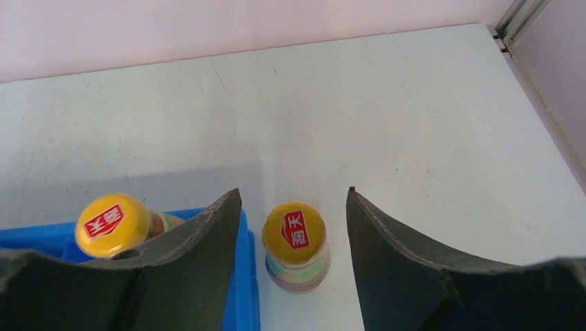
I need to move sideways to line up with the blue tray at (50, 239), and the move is 21.8 centimeters to the left.
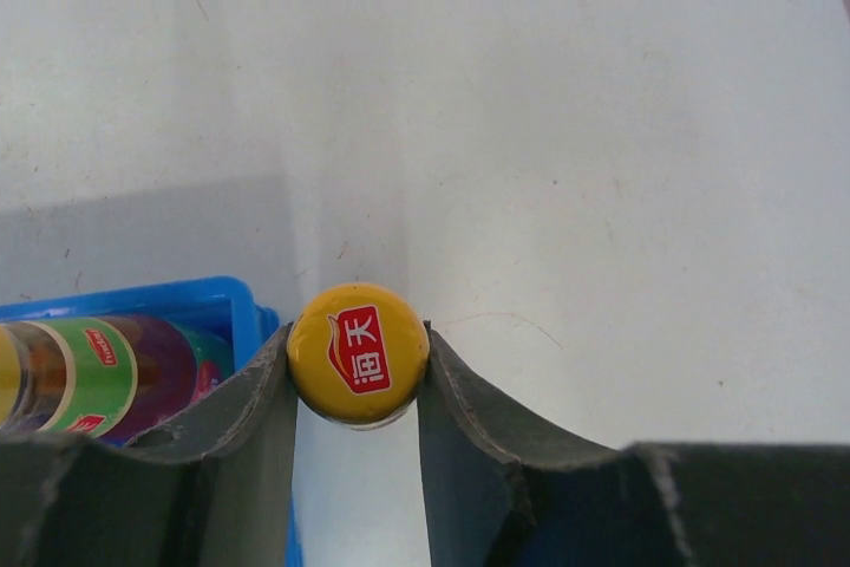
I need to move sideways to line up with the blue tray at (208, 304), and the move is 6.9 centimeters to the left.
